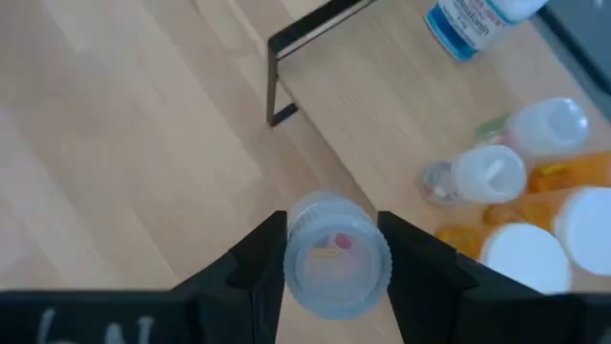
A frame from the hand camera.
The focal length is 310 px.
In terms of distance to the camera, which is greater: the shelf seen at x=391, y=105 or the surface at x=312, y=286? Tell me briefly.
The shelf seen at x=391, y=105 is further.
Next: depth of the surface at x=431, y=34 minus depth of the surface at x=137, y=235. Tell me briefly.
Something like -9.7 cm.
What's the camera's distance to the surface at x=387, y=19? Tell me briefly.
The surface at x=387, y=19 sits about 23.9 cm away.
